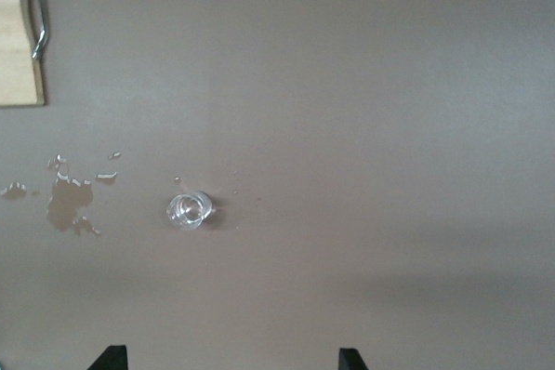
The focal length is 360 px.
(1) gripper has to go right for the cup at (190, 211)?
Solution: no
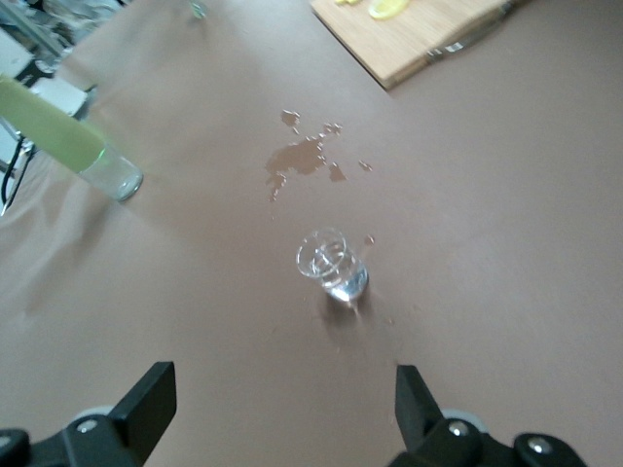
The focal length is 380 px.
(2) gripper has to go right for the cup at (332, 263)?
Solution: yes
